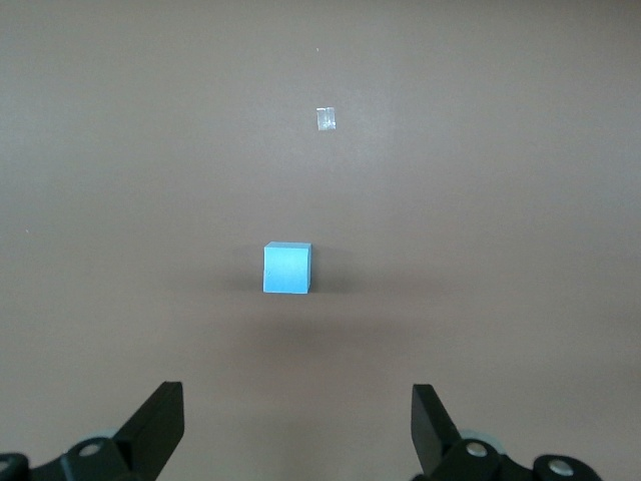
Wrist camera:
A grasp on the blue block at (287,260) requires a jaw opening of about 6 centimeters.
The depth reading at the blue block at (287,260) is 51 centimeters.
